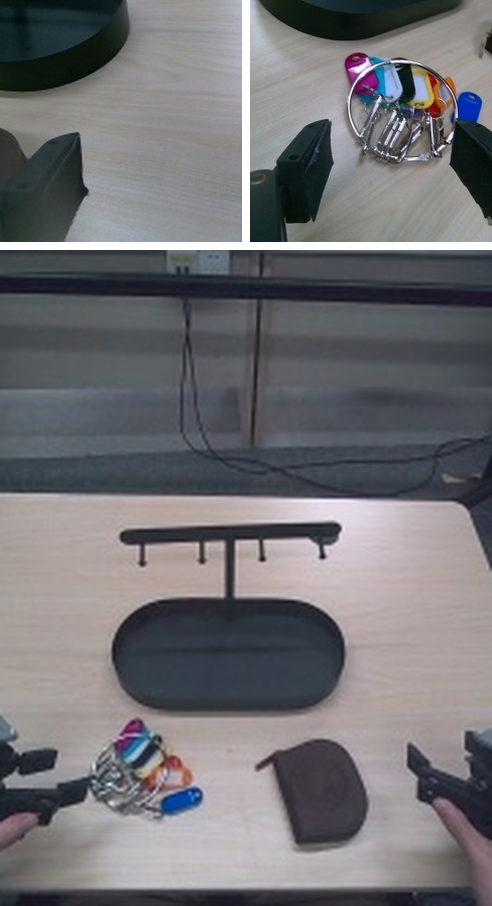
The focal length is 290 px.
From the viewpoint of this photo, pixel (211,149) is 7.0 inches away.
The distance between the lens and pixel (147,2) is 11.7 inches.
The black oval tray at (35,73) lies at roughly 8.7 inches from the camera.
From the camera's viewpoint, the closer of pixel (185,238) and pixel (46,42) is pixel (185,238).
